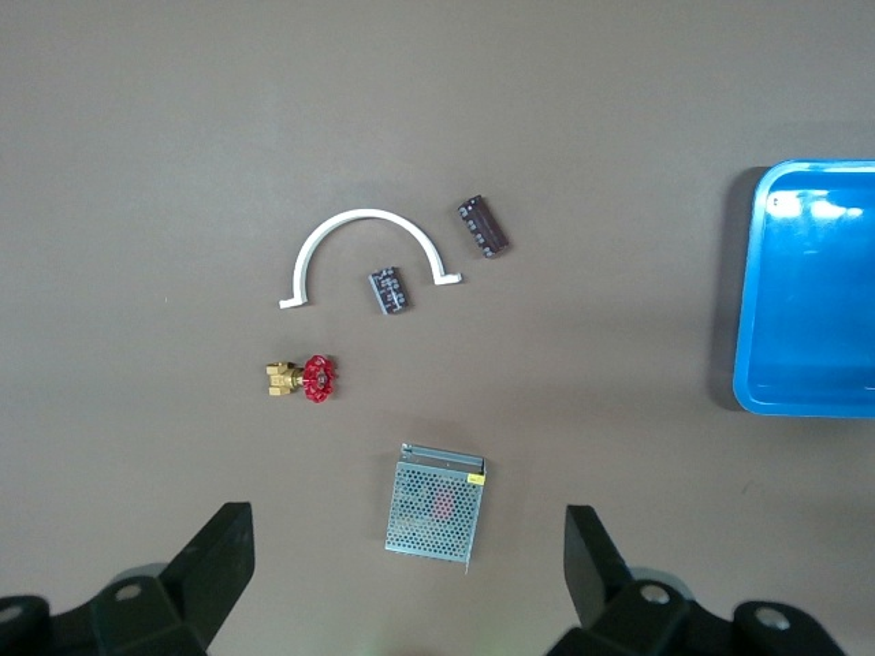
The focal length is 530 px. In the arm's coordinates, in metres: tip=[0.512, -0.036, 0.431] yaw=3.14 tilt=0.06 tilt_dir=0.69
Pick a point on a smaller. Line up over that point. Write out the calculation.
Smaller: pixel (387, 286)
Spot straight below the gripper: (451, 339)
Offset right in the image ≈ -0.067 m
Offset up in the image ≈ 0.063 m
Image right, in the arm's axes = (cos(yaw), sin(yaw)) = (cos(3.14), sin(3.14)) = (-1.000, 0.002)
Image up, in the arm's axes = (-sin(yaw), cos(yaw)) = (-0.002, -1.000)
Move = offset right · image right + offset up · image up = -0.067 · (-1.000, 0.002) + 0.063 · (-0.002, -1.000) = (0.067, -0.063) m
Goal = tip + move = (0.512, -0.036) + (0.067, -0.063) = (0.579, -0.099) m
Length of the move = √(0.067² + (-0.063)²) = 0.092 m
Lined up before moving (within 0.02 m)? 0.092 ≥ 0.02, so no
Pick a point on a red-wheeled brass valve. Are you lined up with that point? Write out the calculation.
Red-wheeled brass valve: pixel (315, 376)
Spot straight below the gripper: (451, 339)
Offset right in the image ≈ -0.149 m
Offset up in the image ≈ -0.033 m
Image right, in the arm's axes = (cos(yaw), sin(yaw)) = (cos(3.14), sin(3.14)) = (-1.000, 0.002)
Image up, in the arm's axes = (-sin(yaw), cos(yaw)) = (-0.002, -1.000)
Move = offset right · image right + offset up · image up = -0.149 · (-1.000, 0.002) + (-0.033) · (-0.002, -1.000) = (0.149, 0.033) m
Goal = tip + move = (0.512, -0.036) + (0.149, 0.033) = (0.661, -0.003) m
Length of the move = √(0.149² + 0.033²) = 0.153 m
Lined up (within 0.02 m)? 0.153 ≥ 0.02, so no
